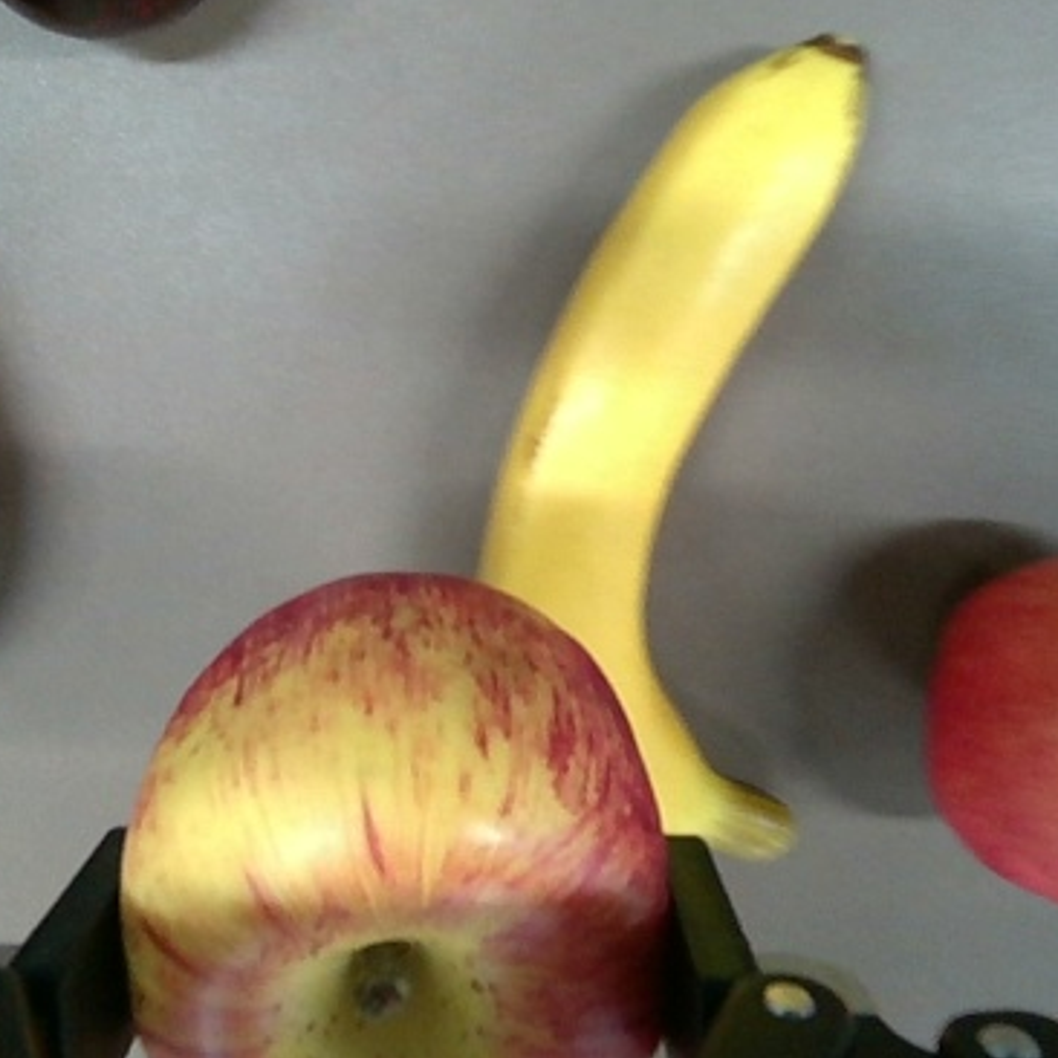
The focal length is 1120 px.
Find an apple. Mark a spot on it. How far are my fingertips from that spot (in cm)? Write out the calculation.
Where the fingertips would meet: at (404, 915), depth ≈ 16.4 cm
Apple: at (397, 886), depth ≈ 12.0 cm
Ahead = object depth - fingertip depth = 12.0 - 16.4 = -4.4 cm
Right of the fingertips ≈ 0.2 cm
Down from the fingertips ≈ -2.0 cm
Total distance = √(ahead² + right² + down²) = √((-4.4)² + 0.2² + (-2.0)²) = 4.8 cm
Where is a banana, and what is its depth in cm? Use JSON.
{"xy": [718, 221], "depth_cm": 22.2}
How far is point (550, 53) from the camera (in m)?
0.25
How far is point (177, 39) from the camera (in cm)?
24.9
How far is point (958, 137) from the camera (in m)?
0.25
